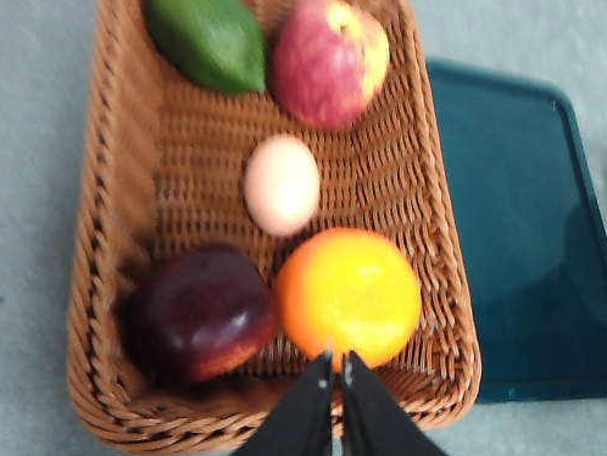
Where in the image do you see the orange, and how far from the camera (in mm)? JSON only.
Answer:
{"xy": [347, 295], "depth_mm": 269}

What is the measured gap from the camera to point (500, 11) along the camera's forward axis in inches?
20.28

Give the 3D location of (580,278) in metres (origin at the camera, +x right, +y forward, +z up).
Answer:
(0.215, 0.417, -0.039)

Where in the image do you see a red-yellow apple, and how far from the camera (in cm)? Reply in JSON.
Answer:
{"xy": [329, 60], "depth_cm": 31.8}

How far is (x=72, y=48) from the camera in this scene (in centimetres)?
35.4

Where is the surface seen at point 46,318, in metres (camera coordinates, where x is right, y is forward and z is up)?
(-0.129, 0.291, -0.046)

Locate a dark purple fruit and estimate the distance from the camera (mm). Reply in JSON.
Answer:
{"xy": [199, 313], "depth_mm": 243}

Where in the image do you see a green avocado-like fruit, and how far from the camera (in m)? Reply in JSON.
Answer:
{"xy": [206, 27], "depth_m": 0.318}

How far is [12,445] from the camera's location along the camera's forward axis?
265 millimetres

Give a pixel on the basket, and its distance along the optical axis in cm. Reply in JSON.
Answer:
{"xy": [133, 188], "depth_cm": 28.9}

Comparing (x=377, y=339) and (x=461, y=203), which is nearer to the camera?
(x=377, y=339)

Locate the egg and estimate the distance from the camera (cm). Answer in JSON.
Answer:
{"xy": [280, 183], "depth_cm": 30.9}

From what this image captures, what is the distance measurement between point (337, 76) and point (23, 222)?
7.40 inches

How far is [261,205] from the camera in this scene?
311mm

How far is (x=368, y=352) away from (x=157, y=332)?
0.100 m

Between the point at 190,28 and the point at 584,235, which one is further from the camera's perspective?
the point at 584,235

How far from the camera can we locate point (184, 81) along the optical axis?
0.357m

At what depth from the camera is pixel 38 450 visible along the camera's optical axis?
26.7 cm

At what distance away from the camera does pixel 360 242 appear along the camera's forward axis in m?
0.286

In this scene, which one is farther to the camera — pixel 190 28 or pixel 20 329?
pixel 190 28

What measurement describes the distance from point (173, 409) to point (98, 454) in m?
0.065

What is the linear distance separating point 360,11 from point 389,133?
0.254 feet

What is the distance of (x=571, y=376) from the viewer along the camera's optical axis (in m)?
0.379
